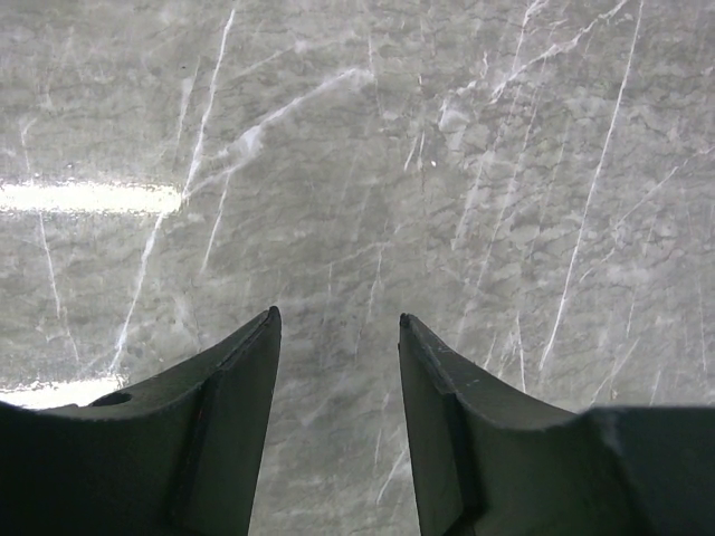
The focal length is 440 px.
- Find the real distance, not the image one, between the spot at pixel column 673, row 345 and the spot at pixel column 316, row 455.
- Roughly 32.8 centimetres.
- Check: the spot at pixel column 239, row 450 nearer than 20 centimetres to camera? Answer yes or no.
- Yes
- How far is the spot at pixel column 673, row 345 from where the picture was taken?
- Depth: 38.2 centimetres.
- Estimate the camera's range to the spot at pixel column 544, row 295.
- The depth is 33.1 centimetres.
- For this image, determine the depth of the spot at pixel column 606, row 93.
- About 35.1 centimetres from the camera.
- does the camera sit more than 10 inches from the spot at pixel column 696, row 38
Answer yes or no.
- Yes
